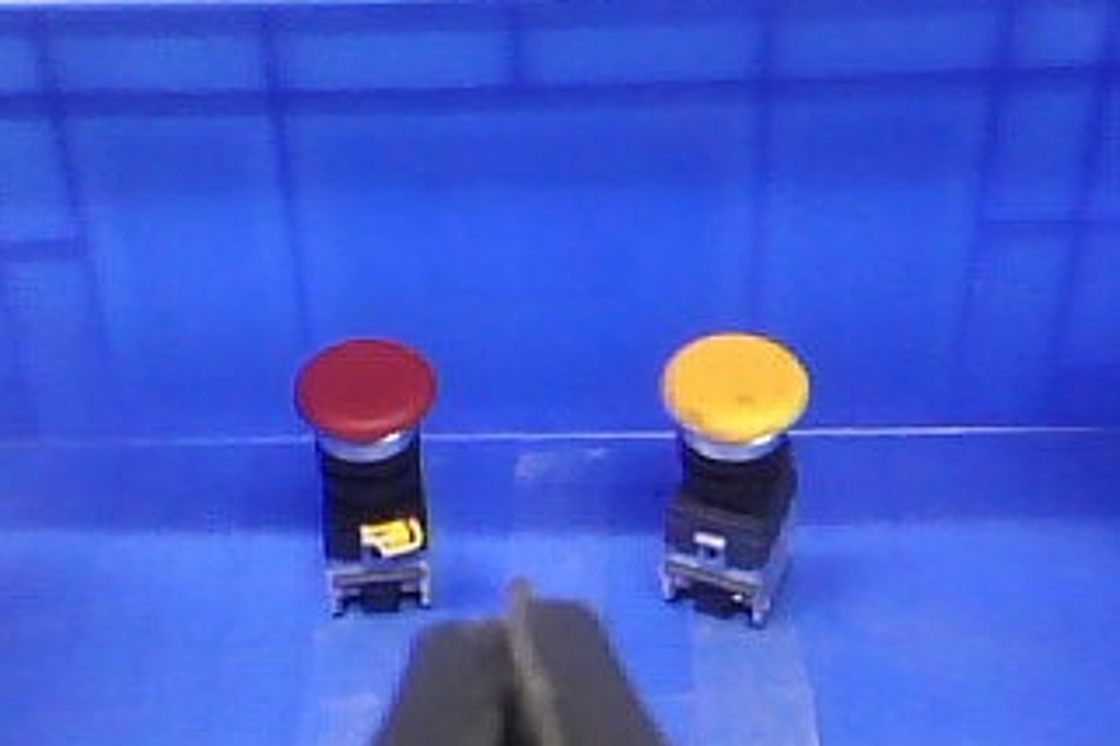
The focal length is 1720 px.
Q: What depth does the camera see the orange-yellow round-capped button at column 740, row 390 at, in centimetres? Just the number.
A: 45.2
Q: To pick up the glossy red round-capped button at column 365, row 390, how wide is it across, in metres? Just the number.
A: 0.038
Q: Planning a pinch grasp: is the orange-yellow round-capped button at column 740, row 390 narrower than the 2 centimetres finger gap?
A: Nope
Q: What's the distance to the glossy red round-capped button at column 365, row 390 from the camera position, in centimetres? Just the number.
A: 46.6
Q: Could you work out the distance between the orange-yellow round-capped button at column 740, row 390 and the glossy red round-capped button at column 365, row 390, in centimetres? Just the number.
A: 10.0
